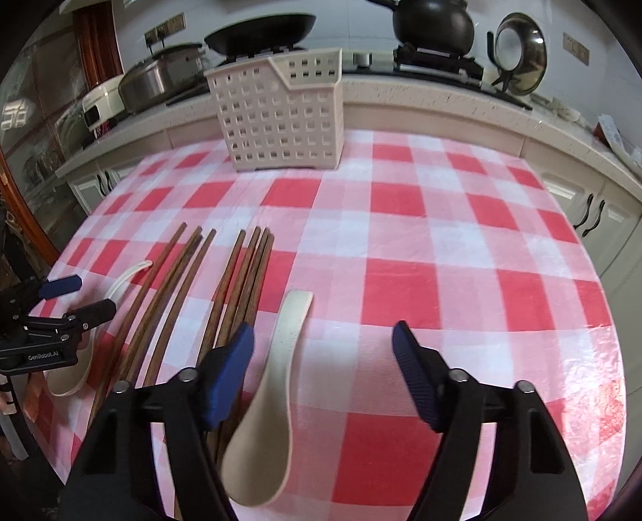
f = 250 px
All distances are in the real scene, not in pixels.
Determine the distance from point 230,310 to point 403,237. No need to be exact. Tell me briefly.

It's about 151 mm.

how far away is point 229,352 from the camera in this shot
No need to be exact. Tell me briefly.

89 mm, roughly.

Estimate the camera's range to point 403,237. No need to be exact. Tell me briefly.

It's about 204 mm away.

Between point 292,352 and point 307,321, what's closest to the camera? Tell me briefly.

Point 292,352 is nearer the lens.

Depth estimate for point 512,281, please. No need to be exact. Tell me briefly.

The camera is 164 mm from point 512,281.

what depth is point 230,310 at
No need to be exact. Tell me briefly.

That's 167 mm.

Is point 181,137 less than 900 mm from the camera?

Yep

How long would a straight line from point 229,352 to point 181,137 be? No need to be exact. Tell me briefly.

Approximately 526 mm.

